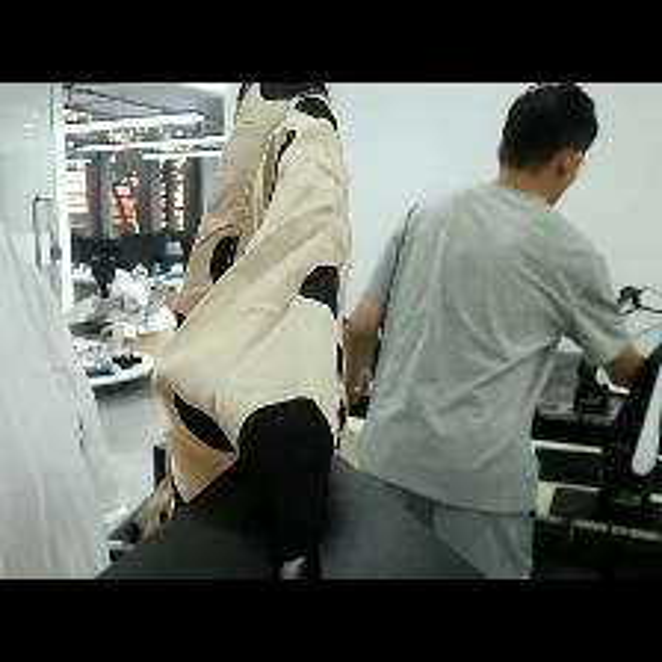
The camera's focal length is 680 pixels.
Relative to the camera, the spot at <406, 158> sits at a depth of 291 centimetres.
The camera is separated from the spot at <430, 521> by 117 centimetres.
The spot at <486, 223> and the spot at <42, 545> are 83 centimetres apart.
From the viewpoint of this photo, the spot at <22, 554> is 63 centimetres away.
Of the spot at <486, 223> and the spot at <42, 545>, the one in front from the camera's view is the spot at <42, 545>.
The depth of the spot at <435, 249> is 115 centimetres.
